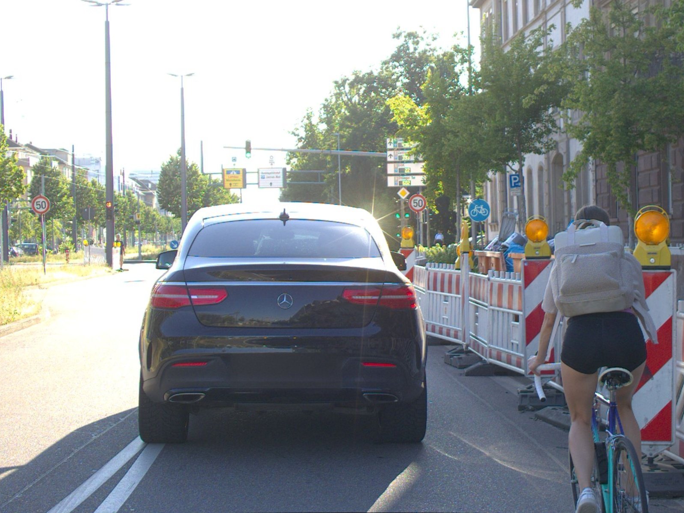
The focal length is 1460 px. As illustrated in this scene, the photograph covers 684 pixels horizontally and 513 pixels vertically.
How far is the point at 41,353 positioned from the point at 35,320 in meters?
4.74

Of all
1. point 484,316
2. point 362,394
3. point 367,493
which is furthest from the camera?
point 484,316

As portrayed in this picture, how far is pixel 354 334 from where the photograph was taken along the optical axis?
30.4 ft

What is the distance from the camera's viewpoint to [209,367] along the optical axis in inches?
366

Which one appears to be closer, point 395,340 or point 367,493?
point 367,493

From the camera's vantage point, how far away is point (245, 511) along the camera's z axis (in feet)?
26.4

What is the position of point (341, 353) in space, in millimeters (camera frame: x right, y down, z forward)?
(-1, 610, 9262)

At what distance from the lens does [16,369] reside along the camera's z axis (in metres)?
16.4

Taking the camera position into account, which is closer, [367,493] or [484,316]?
[367,493]

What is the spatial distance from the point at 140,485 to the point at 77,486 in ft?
1.21

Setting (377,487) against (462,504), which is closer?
(462,504)

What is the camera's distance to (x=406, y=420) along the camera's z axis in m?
9.96

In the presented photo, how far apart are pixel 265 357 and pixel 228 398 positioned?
1.94ft

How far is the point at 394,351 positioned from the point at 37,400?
507 cm

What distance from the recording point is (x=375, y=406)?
31.0 ft

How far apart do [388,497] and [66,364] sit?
8956 mm

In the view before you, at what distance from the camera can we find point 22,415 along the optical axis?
12235 mm

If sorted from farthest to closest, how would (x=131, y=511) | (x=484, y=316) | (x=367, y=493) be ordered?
(x=484, y=316)
(x=367, y=493)
(x=131, y=511)

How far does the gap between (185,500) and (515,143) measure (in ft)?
94.5

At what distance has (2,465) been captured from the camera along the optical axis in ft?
31.5

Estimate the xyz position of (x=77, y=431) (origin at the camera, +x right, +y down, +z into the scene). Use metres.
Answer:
(-2.02, 1.33, 11.19)

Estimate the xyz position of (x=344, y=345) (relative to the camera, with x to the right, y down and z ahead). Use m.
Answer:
(0.02, 0.56, 9.27)

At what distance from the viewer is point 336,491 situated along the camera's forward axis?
8763 millimetres
